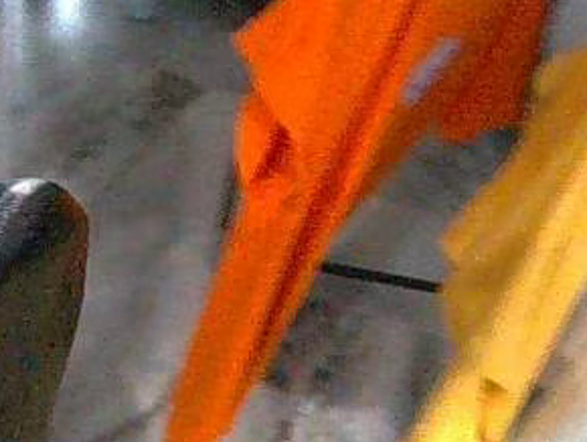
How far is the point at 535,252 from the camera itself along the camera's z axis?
2.092 feet

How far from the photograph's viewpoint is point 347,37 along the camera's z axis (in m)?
0.594

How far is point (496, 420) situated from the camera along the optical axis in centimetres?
81.5

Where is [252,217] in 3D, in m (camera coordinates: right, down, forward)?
(-0.035, -0.003, 0.705)

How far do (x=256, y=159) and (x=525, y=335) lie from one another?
0.880 ft

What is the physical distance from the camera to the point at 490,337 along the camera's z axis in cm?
67.4

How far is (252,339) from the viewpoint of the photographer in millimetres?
759

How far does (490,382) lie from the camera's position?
2.473 feet

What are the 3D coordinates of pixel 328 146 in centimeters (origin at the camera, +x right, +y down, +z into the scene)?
(2.8, -5.8, 63.9)

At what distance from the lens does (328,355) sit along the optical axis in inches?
46.53

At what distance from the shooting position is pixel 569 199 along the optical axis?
62.6 centimetres

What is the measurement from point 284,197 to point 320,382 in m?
0.529

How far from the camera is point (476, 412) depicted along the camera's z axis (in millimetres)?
747

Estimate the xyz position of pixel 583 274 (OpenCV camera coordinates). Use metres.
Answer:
(0.250, 0.046, 0.711)

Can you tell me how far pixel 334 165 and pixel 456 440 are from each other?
28.7 centimetres

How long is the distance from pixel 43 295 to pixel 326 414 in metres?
1.050
